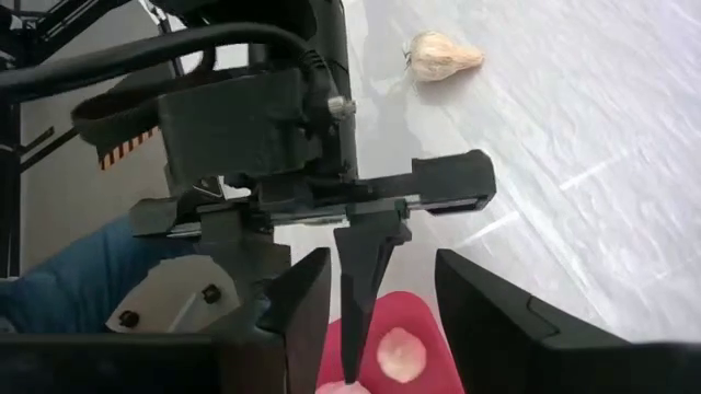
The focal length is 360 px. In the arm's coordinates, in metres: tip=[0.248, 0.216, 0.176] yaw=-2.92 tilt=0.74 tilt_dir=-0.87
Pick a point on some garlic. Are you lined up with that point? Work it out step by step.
Garlic: at (439, 58)
Where the gripper would land if lowered vertically: (459, 286)
Gap right in the image ≈ 0.001 m
Gap up in the image ≈ 0.183 m
Image right, in the arm's axes = (cos(yaw), sin(yaw)) = (cos(-2.92), sin(-2.92)) = (-0.976, -0.220)
Image up, in the arm's axes = (-sin(yaw), cos(yaw)) = (0.220, -0.976)
Move = gap right × image right + gap up × image up = 0.001 × (-0.976, -0.220) + 0.183 × (0.220, -0.976) = (0.039, -0.179) m
New position = tip + move = (0.248, 0.216) + (0.039, -0.179) = (0.287, 0.037) m
Length of the move = √(0.039² + (-0.179)²) = 0.183 m
Lined up (within 0.02 m)? 0.183 ≥ 0.02, so no
